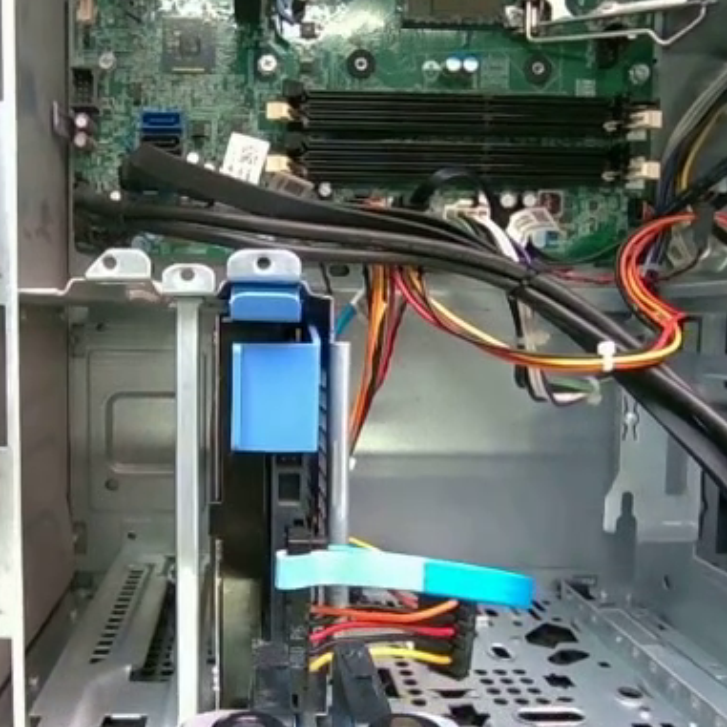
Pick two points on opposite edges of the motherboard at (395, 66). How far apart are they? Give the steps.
Real span ≈ 24.3 cm
Opposite edges: (76, 34), (651, 93)
Span in the image = sqrt((651 - 76)^2 + (93 - 34)^2) = 578 px
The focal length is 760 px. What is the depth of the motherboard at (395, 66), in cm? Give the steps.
Distance from the camera = focal length * real span / span in the image = 760 * 24.3 / 578 = 32.0 cm
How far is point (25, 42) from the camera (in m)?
0.258
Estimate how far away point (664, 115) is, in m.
0.327
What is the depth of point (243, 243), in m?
0.248
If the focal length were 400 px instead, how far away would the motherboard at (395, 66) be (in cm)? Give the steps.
Distance from the camera = focal length * real span / span in the image = 400 * 24.3 / 578 = 16.8 cm
